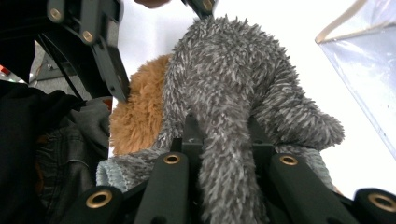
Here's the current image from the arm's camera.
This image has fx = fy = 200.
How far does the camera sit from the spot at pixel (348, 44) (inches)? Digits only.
11.5
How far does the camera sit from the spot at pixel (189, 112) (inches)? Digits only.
3.7
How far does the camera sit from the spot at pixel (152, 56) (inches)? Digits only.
12.5
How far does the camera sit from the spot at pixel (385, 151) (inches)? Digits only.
8.4
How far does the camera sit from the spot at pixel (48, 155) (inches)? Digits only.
11.3
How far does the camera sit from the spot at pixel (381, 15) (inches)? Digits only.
12.2
